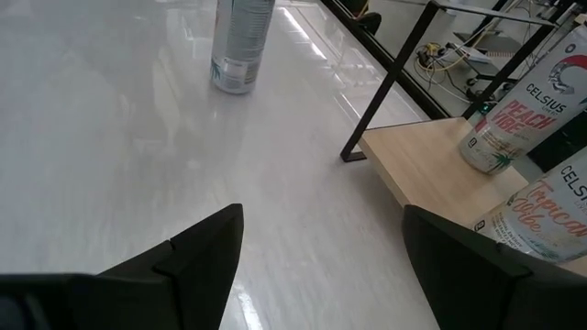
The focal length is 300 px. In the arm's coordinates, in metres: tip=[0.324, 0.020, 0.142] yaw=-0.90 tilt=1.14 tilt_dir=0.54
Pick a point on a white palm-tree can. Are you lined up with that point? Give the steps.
White palm-tree can: pixel (545, 101)
Spot straight below the gripper: (255, 329)
Gap right in the picture ≈ 0.230 m
Gap up in the picture ≈ 0.170 m
Picture right, in the arm's axes = (cos(yaw), sin(yaw)) = (cos(-0.90), sin(-0.90)) = (0.622, -0.783)
Picture up, in the arm's axes = (-sin(yaw), cos(yaw)) = (0.783, 0.622)
Move = gap right * picture right + gap up * picture up = 0.230 * (0.622, -0.783) + 0.170 * (0.783, 0.622) = (0.276, -0.074) m
Target = tip + move = (0.324, 0.020) + (0.276, -0.074) = (0.600, -0.054) m
Distance to move = sqrt(0.276^2 + (-0.074)^2) = 0.286 m
Lined up (within 0.02 m)? 0.286 >= 0.02, so no
